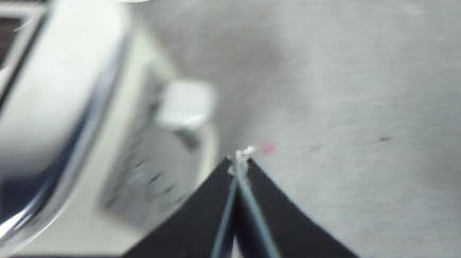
[request] Ignoring left-right and up-down, how far ahead of the fingers along the gripper's axis is the button seen at 185,105? Reply in plain English.
[reply] Depth-wise, along the approach, the button seen at 185,105 lies in front of the fingers by 12.0 cm.
[request] Gripper pointing at the button seen at 185,105 with under 2 cm of offset from its axis?
[reply] no
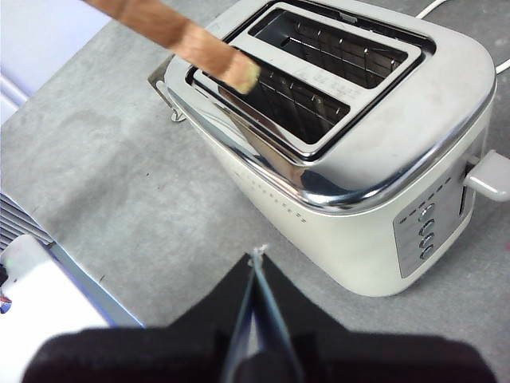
[request] Ignoring left-right and up-down, how far ahead of the fingers along the gripper's axis is the button seen at 489,175? Reply in plain English.
[reply] Depth-wise, along the approach, the button seen at 489,175 lies in front of the fingers by 9.4 cm.
